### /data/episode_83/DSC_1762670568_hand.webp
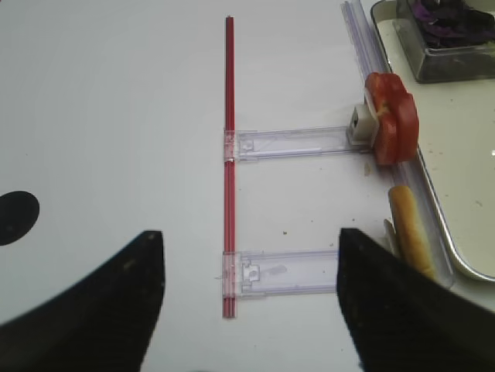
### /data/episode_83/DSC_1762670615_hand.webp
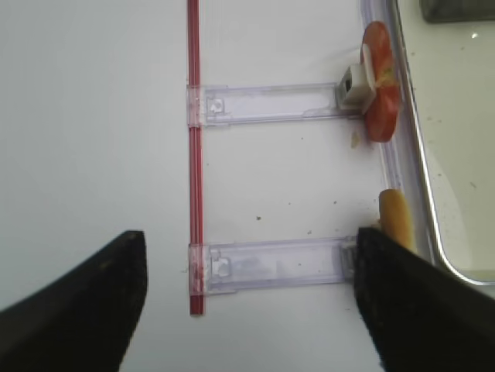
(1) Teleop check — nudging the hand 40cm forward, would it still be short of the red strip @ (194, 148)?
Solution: No.
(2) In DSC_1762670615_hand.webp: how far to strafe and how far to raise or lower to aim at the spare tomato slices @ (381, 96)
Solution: Right 9.8cm, up 1.7cm.
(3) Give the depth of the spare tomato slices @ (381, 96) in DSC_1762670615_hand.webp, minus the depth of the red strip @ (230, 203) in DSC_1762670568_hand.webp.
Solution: -9.2cm.
